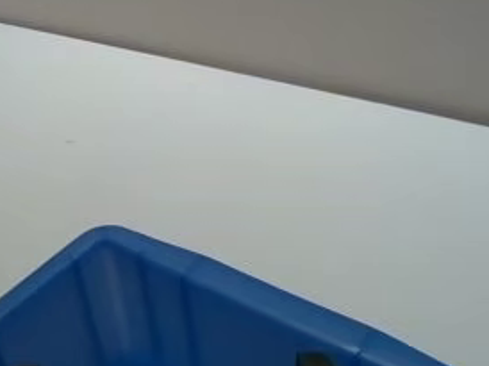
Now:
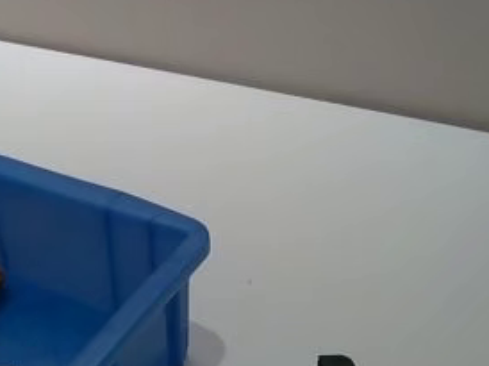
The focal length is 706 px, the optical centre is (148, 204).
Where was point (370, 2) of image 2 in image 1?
out of view
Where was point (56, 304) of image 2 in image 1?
out of view
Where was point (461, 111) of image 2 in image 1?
out of view
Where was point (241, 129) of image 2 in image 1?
[485, 189]
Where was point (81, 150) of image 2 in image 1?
[279, 212]
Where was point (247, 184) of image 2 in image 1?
out of view
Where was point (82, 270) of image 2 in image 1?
out of view
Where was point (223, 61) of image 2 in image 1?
[452, 94]
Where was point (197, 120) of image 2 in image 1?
[423, 174]
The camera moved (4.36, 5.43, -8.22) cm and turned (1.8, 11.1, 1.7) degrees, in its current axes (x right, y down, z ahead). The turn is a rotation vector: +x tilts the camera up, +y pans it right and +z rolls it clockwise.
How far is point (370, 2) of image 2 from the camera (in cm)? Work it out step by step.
In image 1: out of view, so can't triangulate
Depth ≈ 49.5 cm
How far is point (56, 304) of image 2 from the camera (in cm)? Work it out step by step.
In image 1: out of view, so can't triangulate
Depth ≈ 36.7 cm
